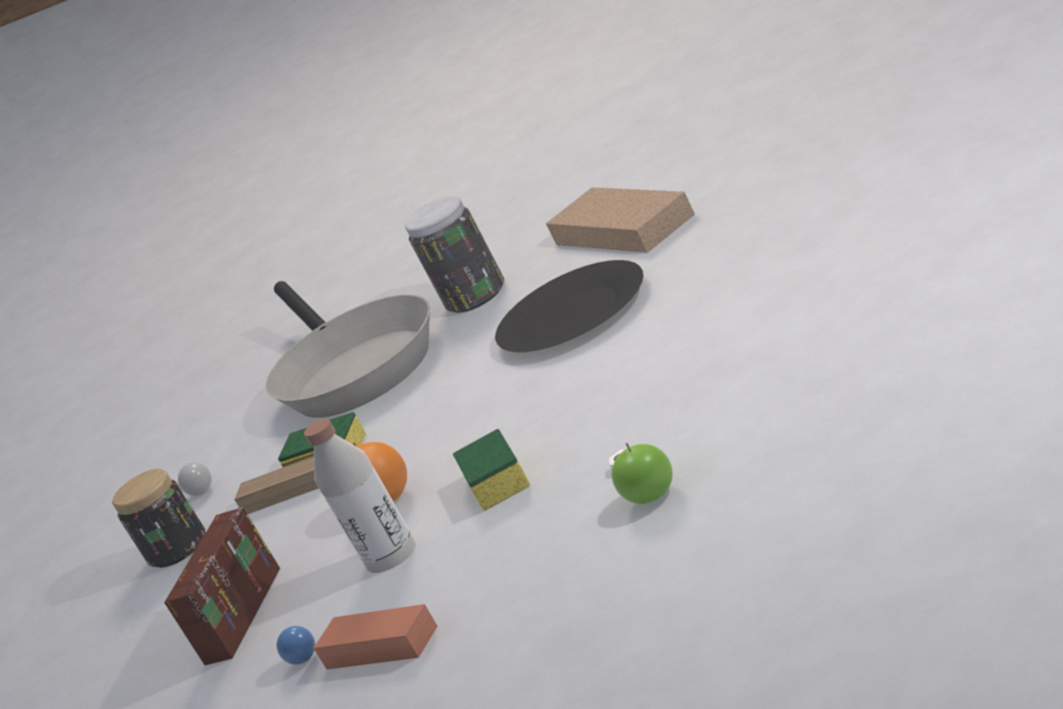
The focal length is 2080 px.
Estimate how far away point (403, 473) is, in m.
2.347
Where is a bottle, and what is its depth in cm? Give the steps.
Position in the image: (359, 500)
Edges: (314, 422), (396, 564)
Span in pixels = sqrt((396 - 314)^2 + (564 - 422)^2) = 164 px
Actual span ≈ 18.0 cm
Distance from the camera = focal length * actual span / span in pixels = 2080 * 18.0 / 164 = 228.3 cm
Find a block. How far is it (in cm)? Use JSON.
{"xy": [276, 486], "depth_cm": 249.4}
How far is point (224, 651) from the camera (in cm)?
221.6
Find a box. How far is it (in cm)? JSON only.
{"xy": [222, 586], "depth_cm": 223.9}
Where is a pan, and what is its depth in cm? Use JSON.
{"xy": [350, 354], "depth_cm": 280.0}
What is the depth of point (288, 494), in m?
2.497
